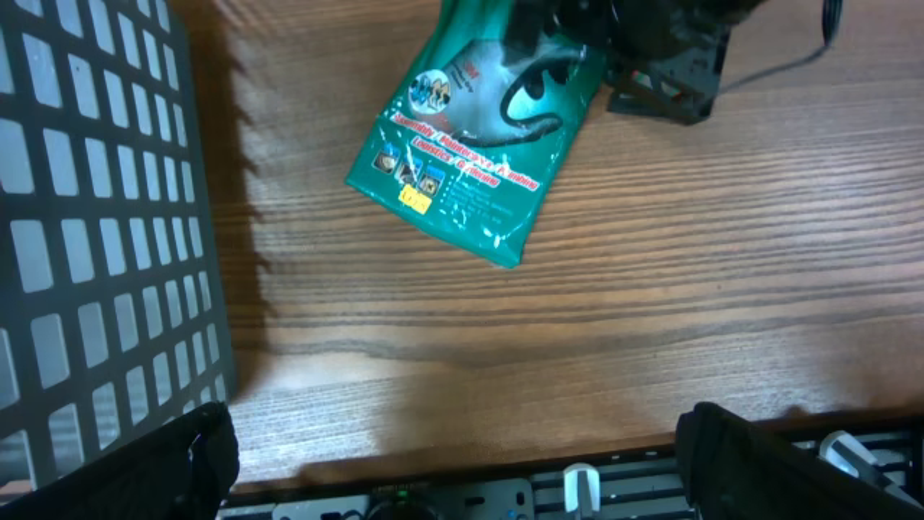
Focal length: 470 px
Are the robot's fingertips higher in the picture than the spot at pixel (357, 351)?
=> no
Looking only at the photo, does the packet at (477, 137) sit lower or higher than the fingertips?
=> higher
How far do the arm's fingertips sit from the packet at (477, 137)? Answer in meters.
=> 0.268
